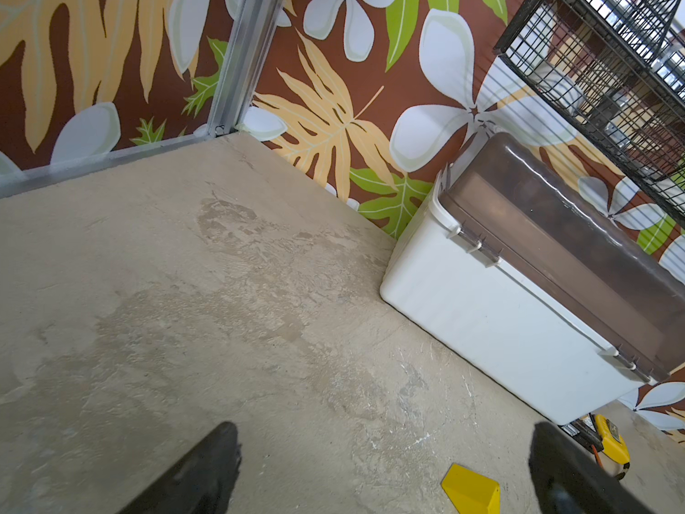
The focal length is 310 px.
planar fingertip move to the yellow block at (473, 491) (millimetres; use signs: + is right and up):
[75, -179]
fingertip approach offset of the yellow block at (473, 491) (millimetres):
85
